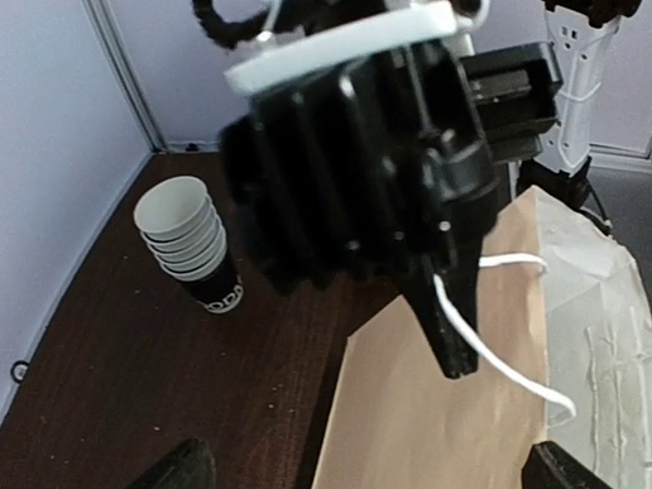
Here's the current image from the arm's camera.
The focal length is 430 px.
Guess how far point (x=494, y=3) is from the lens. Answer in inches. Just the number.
21
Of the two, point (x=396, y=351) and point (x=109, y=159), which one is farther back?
point (x=109, y=159)
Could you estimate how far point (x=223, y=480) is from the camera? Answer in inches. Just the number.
16
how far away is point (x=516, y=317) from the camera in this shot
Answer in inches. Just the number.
7
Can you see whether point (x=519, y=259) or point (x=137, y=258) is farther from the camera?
point (x=137, y=258)
